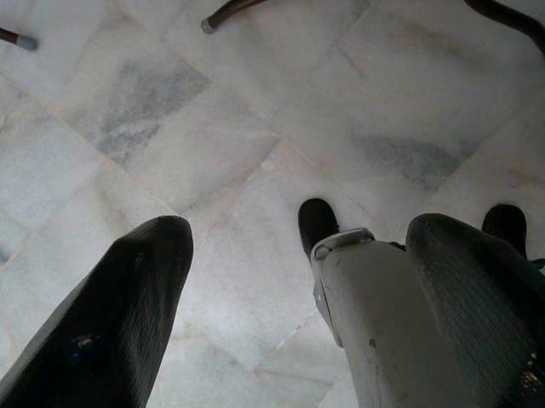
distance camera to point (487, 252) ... 0.07 meters.
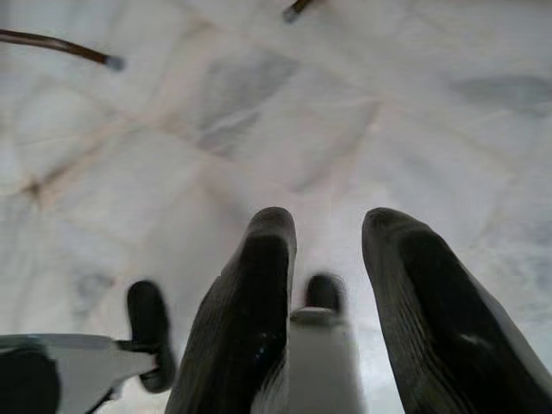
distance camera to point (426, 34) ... 0.77 meters.
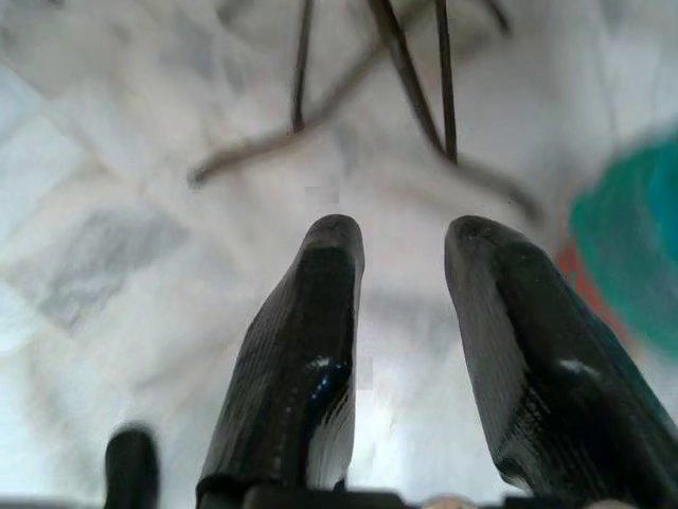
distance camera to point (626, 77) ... 0.89 meters.
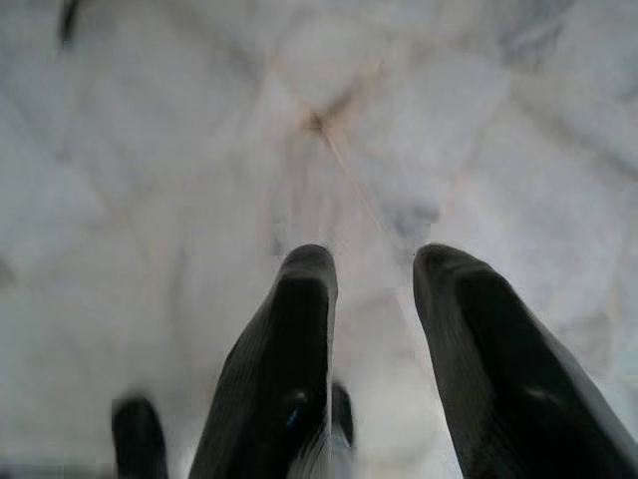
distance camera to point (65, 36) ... 0.81 meters.
